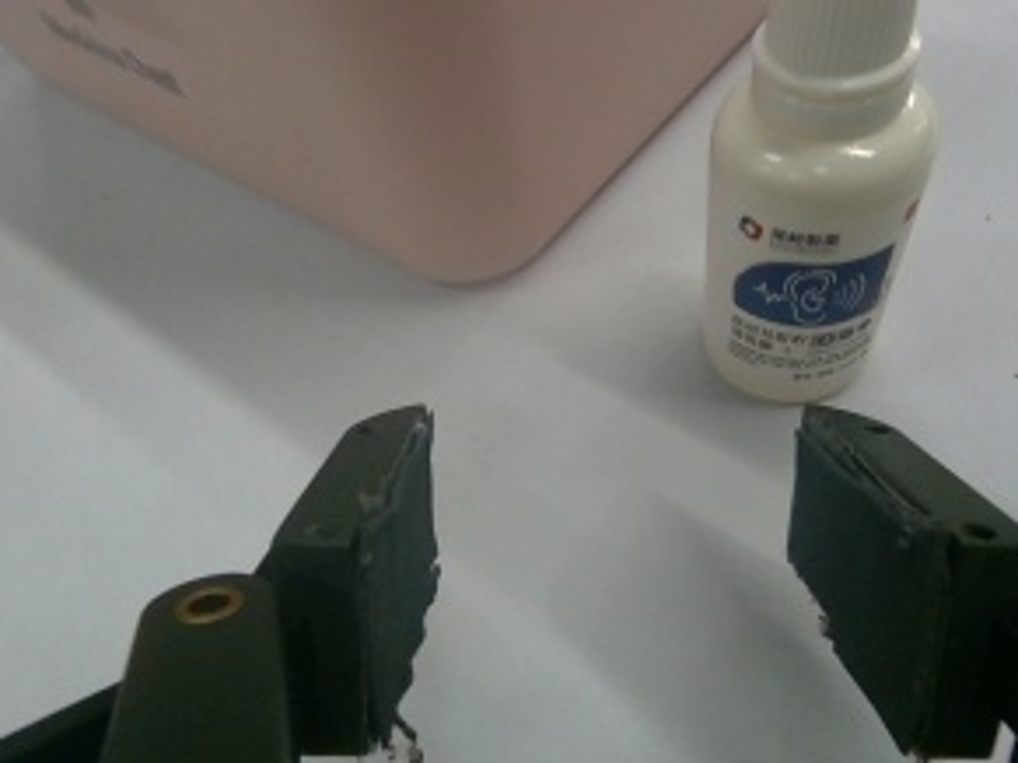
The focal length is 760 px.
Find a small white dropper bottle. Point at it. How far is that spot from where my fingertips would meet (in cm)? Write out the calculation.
Where the fingertips would meet: at (607, 463), depth: about 11.2 cm
Small white dropper bottle: at (820, 229), depth: about 10.3 cm
Forward = object depth - fingertip depth = 10.3 - 11.2 = -0.9 cm
Right of the fingertips: about 2.8 cm
Down from the fingertips: about -3.2 cm
Straight-line distance = sqrt(forward^2 + right^2 + down^2) = sqrt((-0.9)^2 + 2.8^2 + (-3.2)^2) = 4.3 cm
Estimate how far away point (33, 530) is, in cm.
15.0
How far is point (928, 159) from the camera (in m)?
0.101
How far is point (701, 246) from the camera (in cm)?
16.4
